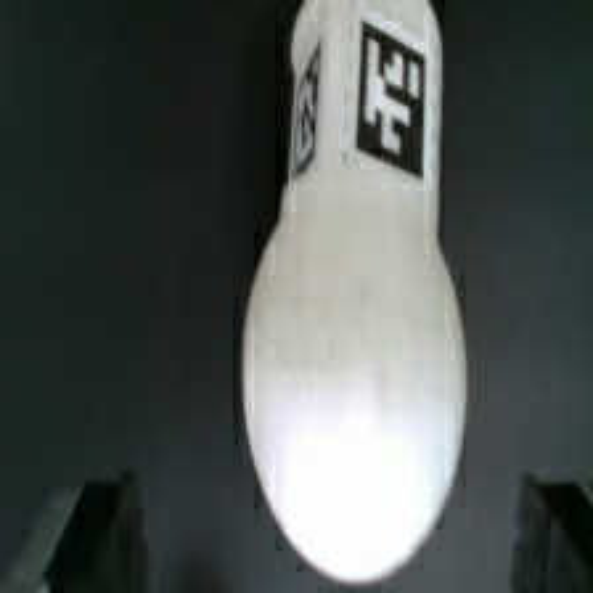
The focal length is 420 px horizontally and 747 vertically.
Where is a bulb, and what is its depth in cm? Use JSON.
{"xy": [356, 350], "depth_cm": 8.9}
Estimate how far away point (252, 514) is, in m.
0.143
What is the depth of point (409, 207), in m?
0.102
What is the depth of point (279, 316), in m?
0.096
